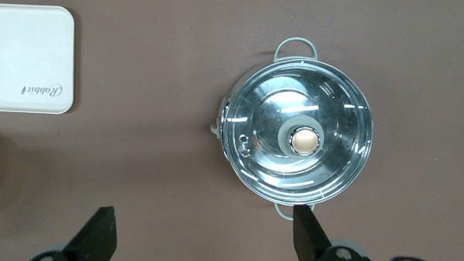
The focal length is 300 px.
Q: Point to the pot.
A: (x=300, y=139)
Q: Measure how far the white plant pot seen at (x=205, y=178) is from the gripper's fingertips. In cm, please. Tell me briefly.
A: This photo doesn't show any white plant pot.
